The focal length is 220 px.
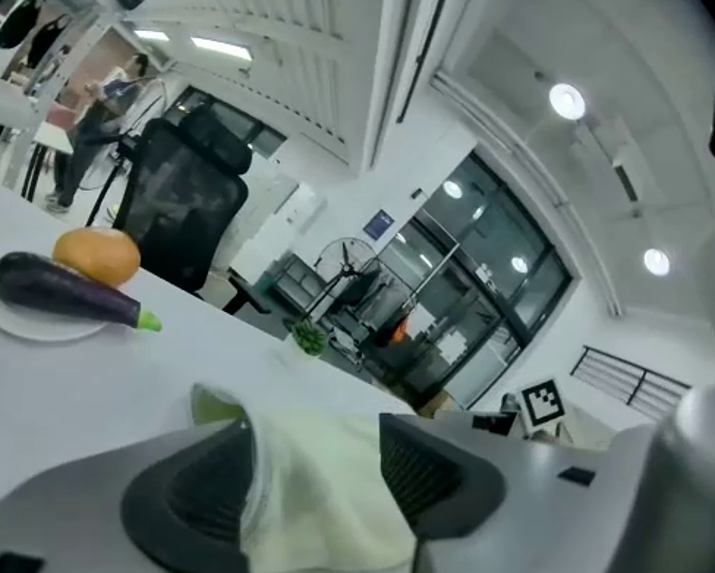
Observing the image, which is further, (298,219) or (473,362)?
(473,362)

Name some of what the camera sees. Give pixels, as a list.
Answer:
- glass wall (490, 268)

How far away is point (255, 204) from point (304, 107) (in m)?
1.79

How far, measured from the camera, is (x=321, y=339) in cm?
35.4

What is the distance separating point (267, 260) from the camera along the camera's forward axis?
2.88 meters

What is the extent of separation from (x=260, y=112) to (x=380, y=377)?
531.7 cm

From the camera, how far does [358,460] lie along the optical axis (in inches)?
10.02

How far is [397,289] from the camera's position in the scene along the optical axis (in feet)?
12.26

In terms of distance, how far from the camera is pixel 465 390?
3.98m

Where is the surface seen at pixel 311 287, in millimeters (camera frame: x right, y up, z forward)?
(-689, -16, 3272)

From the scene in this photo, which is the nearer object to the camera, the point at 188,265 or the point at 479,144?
the point at 188,265

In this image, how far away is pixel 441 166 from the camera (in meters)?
3.58

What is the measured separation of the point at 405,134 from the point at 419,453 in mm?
4384

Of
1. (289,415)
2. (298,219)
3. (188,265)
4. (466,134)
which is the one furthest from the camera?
(466,134)

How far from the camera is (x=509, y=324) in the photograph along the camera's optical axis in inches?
158.88

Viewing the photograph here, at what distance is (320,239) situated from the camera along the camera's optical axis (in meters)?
3.34

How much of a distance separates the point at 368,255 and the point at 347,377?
9.900 ft

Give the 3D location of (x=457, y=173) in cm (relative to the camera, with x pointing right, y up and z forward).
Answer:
(189.1, 208.6, 387.1)
